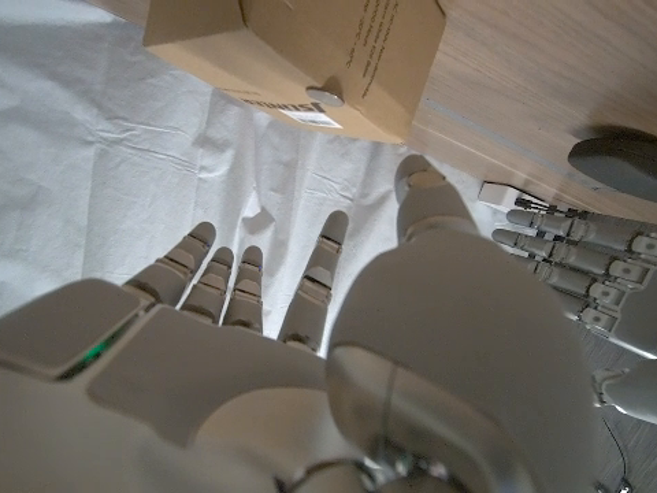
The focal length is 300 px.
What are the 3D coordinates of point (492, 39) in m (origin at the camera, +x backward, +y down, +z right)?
(-0.241, -0.139, 0.117)

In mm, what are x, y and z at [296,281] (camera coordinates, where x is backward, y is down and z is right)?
(-720, 78, -80)

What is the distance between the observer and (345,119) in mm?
214

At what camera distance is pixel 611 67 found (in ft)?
0.774

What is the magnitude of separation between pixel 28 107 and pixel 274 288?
530 mm

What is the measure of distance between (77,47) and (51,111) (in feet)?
0.352

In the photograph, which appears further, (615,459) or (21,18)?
(615,459)

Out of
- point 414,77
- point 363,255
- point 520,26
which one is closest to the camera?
point 414,77

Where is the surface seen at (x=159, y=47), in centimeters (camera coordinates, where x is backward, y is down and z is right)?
(-19.4, -12.4, -11.4)

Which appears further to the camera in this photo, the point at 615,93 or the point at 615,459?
the point at 615,459

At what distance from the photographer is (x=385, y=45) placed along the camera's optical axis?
0.175 meters

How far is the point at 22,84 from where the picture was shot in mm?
440

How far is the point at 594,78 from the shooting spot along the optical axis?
0.829 feet

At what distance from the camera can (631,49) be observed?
0.213 m

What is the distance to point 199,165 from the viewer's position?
57.7 cm

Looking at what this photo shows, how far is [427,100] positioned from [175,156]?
1.444 ft

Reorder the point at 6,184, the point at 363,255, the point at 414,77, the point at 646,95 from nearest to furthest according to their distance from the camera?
the point at 414,77
the point at 646,95
the point at 6,184
the point at 363,255

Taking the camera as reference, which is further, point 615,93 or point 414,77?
point 615,93

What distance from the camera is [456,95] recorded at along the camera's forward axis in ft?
1.172

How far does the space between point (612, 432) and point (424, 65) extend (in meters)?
1.986

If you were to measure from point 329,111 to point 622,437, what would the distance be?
2003 mm

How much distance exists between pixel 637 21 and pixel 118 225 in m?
0.671

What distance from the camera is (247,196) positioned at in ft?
2.009
